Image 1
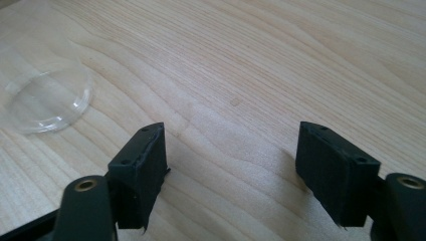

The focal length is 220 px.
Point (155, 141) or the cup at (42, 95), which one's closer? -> point (155, 141)
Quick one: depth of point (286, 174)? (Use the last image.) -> 104 mm
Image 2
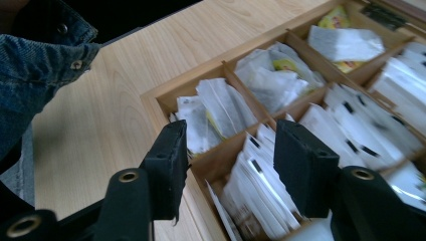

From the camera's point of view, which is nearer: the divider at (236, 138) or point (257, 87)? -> the divider at (236, 138)
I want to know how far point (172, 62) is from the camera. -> 310 mm
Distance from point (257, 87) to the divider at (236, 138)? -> 62 mm
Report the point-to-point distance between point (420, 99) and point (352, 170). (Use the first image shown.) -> 109 mm
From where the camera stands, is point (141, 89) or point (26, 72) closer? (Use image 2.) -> point (26, 72)
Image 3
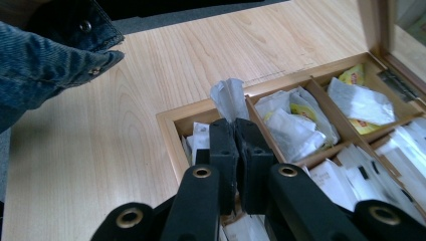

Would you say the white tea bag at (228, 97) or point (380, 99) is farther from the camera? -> point (380, 99)
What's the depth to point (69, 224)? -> 201 mm
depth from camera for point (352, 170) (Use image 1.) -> 62 mm
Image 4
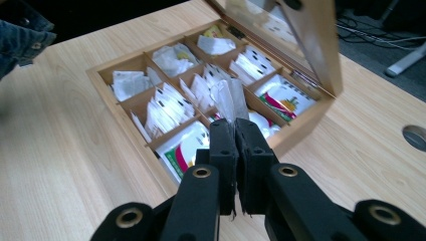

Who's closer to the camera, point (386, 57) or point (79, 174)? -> point (79, 174)
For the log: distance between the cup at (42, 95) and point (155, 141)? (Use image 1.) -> 94 mm
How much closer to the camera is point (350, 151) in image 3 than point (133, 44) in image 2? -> 177 mm
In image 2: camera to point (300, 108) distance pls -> 165 mm
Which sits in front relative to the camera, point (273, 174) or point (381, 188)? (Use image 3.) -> point (273, 174)
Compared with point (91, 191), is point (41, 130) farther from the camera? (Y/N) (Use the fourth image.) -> Y
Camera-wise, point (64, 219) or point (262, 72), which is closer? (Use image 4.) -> point (64, 219)
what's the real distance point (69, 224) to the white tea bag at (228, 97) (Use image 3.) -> 201 mm
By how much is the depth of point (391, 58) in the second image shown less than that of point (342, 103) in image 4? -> 185 mm
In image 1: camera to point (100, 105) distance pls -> 123 mm
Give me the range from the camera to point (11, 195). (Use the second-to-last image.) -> 212 mm
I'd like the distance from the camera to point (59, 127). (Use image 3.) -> 252 mm
